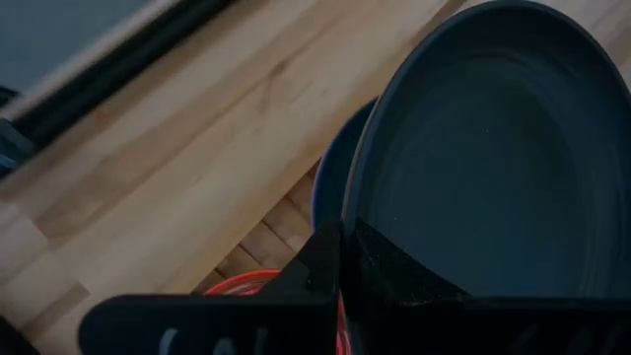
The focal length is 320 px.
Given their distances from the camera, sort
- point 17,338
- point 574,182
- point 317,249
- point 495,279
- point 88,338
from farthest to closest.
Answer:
1. point 17,338
2. point 574,182
3. point 495,279
4. point 317,249
5. point 88,338

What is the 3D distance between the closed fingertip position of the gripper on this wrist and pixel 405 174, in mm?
43

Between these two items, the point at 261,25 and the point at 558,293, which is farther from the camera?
the point at 261,25

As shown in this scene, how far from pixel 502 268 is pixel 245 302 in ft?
0.527

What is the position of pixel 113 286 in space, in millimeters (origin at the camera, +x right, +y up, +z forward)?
(-164, -85, 254)

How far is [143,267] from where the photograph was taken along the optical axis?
25.7cm

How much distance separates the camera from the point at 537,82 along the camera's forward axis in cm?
16.3

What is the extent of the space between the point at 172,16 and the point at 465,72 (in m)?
0.232

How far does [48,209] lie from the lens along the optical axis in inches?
9.82

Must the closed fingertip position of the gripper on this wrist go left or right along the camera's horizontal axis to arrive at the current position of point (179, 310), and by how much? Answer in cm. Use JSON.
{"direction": "left", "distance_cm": 2.5}

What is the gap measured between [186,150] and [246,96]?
68 mm

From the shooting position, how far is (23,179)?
0.812 feet

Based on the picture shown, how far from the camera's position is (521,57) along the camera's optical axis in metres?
0.155

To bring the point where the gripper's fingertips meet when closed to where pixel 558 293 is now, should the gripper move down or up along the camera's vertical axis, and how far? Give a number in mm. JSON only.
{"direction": "down", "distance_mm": 40}

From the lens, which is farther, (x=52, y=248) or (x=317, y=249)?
(x=52, y=248)

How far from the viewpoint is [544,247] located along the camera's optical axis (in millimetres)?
168

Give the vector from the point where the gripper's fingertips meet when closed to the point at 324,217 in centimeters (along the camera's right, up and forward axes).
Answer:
(-0.5, -0.8, 13.0)

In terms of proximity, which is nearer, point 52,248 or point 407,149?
point 407,149

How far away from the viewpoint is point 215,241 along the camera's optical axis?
0.264 metres

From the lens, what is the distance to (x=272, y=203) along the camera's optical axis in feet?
0.862

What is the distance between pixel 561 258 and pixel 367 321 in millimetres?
152

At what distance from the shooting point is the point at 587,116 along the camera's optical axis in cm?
17.2

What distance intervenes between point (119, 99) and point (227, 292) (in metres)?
0.180

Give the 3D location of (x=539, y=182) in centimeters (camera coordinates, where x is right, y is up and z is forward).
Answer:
(11.8, -0.1, 16.8)

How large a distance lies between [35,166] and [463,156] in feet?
1.009

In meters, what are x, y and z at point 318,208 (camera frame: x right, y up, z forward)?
(0.001, -0.021, 0.238)

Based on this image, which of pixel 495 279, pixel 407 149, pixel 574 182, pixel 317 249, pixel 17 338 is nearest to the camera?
pixel 317 249
